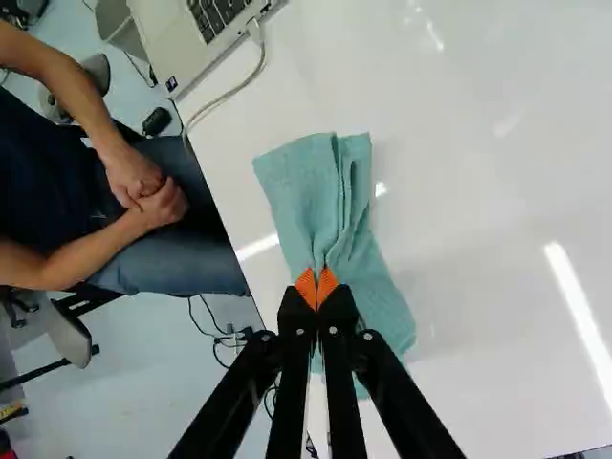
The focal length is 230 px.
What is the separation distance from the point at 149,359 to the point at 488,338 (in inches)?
78.19

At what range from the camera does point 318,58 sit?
0.883 feet

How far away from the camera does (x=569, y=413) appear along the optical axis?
0.669ft

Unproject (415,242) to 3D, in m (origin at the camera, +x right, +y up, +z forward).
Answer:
(0.107, -0.005, 0.244)

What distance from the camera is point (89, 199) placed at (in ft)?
1.796

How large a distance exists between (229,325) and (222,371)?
0.287 metres

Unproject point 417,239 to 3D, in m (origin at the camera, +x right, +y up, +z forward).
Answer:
(0.108, -0.002, 0.243)

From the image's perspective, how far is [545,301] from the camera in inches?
8.24

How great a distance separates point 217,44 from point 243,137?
12.5 cm

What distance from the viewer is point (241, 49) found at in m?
0.301

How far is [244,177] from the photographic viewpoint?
30.9cm

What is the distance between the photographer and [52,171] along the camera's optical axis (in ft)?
1.577

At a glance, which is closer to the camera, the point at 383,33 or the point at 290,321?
the point at 290,321

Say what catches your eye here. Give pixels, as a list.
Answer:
- pale cable (228, 93)

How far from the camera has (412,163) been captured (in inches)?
9.52

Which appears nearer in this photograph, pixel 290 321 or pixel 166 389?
pixel 290 321

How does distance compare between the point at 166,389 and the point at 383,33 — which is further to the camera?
the point at 166,389

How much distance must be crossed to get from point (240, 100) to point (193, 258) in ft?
1.300
